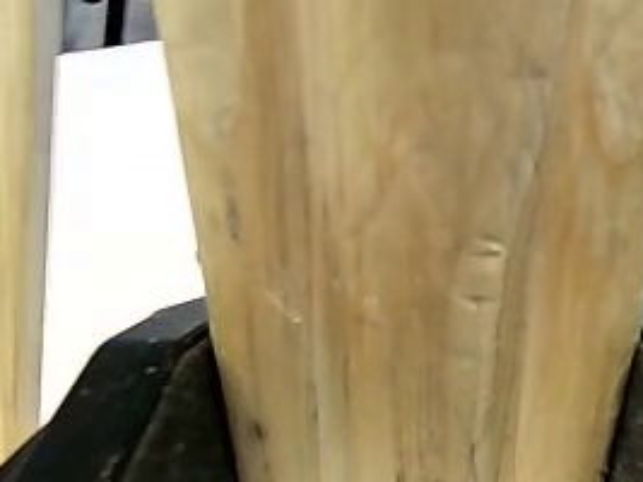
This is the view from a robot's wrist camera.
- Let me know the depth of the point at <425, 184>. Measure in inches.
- Approx. 2.4 inches
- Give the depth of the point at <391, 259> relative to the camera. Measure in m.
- Approx. 0.065 meters
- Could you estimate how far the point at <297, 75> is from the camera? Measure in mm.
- Approx. 60 millimeters
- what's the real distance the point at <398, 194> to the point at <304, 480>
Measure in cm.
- Approx. 3.5 centimeters
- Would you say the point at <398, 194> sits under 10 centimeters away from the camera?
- Yes
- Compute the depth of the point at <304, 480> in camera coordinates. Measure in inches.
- Approx. 3.1 inches
